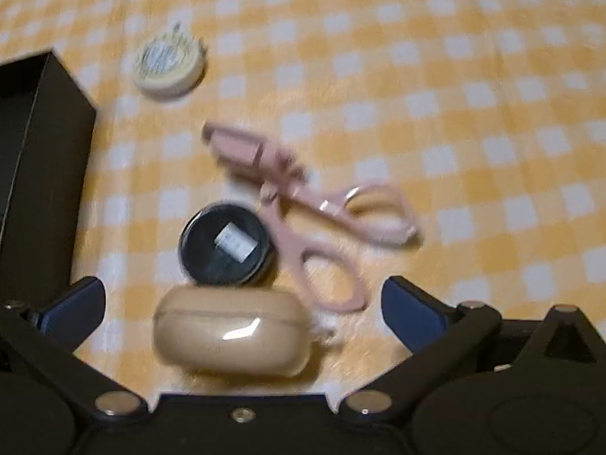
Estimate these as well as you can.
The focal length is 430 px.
The cream round tin at (169,59) has a width of 5.4 cm.
The camera sees the beige rounded case at (231,329) at a depth of 16.3 cm.
From the look of it, the round black tin at (227,243) is 21.7 cm from the camera.
